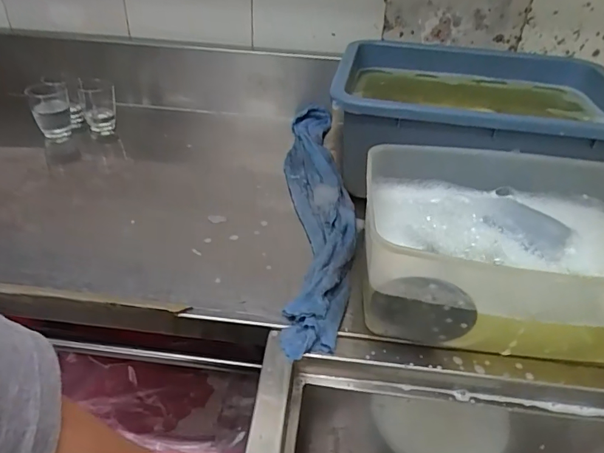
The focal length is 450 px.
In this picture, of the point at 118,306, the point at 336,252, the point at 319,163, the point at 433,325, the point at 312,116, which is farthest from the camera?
the point at 312,116

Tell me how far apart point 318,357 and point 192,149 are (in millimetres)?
774

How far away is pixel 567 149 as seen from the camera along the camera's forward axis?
0.65 metres

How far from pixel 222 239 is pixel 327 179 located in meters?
0.25

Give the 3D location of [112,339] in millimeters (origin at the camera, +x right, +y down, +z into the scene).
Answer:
(-289, 173, 689)

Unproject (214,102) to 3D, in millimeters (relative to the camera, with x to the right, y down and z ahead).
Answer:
(-216, -308, 1122)

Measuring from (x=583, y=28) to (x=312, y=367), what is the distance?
3.035 ft

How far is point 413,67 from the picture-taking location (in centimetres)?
98.6

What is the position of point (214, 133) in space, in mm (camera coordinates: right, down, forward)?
(-219, -232, 1125)

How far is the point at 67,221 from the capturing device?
2.353 feet

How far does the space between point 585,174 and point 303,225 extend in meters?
0.42

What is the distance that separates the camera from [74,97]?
98.0 cm

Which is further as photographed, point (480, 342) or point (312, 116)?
point (312, 116)

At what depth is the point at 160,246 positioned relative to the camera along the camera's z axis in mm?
700

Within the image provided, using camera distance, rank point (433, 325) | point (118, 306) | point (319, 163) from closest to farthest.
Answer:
point (433, 325) → point (118, 306) → point (319, 163)

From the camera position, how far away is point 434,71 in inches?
37.97

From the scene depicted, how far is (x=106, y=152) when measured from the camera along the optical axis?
102.9cm

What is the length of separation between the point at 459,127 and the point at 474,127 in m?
0.02

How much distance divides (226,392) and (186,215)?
1.091 feet

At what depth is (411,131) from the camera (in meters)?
0.70

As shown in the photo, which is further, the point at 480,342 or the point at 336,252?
the point at 336,252

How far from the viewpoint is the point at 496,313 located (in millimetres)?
485

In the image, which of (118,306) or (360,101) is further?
(360,101)
